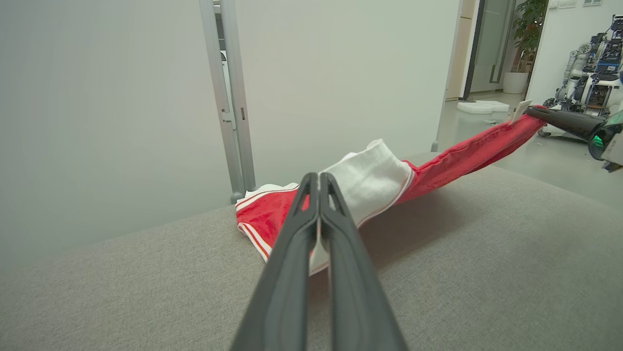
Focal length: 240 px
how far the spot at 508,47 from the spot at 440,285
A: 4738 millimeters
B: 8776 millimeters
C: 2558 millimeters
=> A: 4738 millimeters
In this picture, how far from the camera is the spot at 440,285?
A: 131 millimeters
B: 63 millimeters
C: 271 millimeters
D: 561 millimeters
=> C: 271 millimeters
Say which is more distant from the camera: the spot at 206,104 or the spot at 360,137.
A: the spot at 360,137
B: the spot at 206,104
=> A: the spot at 360,137
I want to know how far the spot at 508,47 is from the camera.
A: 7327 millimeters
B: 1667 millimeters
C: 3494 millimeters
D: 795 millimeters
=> C: 3494 millimeters
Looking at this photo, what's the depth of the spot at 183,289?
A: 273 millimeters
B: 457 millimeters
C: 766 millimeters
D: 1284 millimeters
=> A: 273 millimeters
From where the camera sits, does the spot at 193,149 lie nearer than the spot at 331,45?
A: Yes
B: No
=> A: Yes
